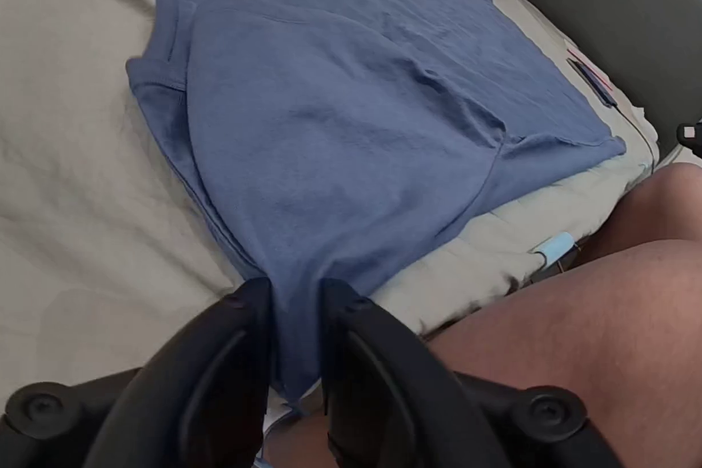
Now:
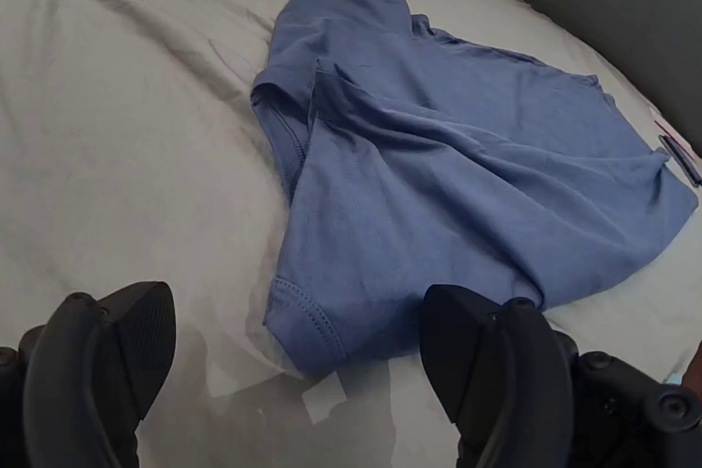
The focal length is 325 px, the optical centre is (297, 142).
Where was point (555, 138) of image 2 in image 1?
[415, 25]
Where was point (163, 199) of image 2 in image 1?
[48, 46]
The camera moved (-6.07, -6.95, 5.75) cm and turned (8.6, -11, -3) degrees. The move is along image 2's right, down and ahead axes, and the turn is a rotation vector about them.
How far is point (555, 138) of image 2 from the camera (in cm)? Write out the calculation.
Match in image 1: (415, 25)
Lens distortion: too large to triangulate
Estimated depth ≈ 26.5 cm
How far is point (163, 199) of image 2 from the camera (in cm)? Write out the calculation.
Match in image 1: (48, 46)
Lens distortion: too large to triangulate
Estimated depth ≈ 14.3 cm
